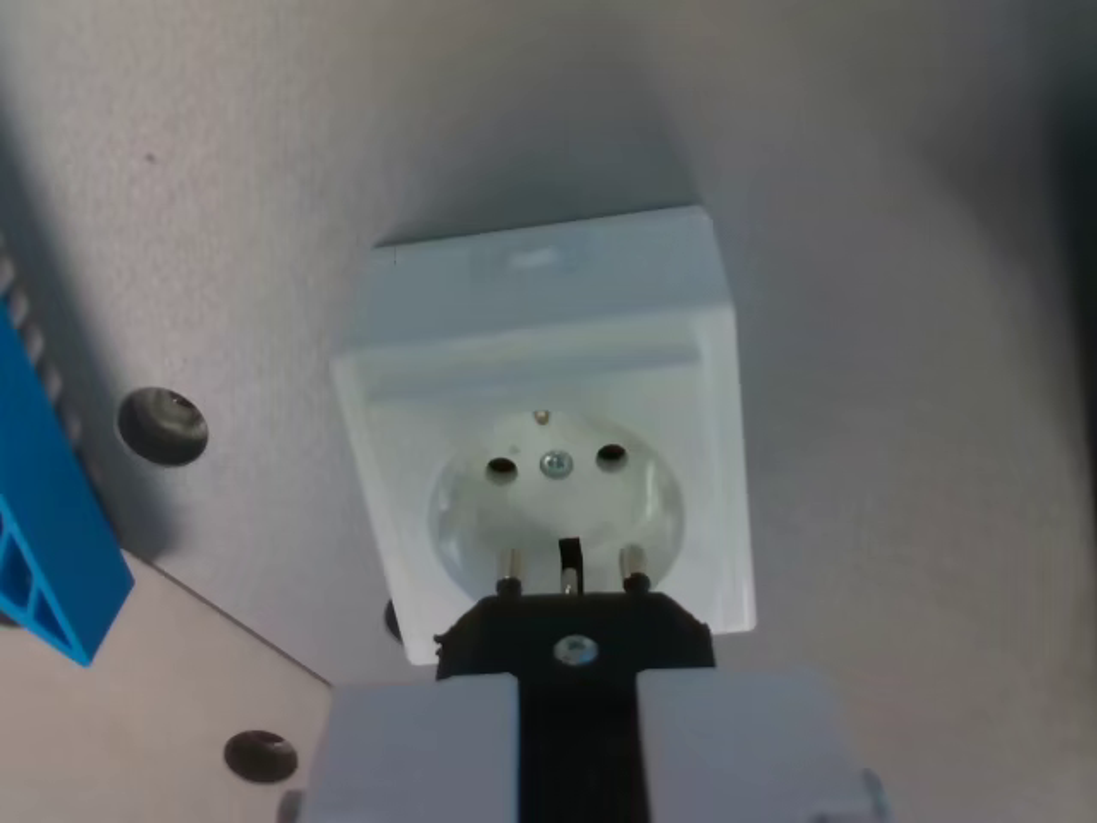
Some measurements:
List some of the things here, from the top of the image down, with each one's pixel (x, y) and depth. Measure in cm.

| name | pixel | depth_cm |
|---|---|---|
| white power socket | [520, 391] | 15.1 |
| blue plastic part | [65, 578] | 19.4 |

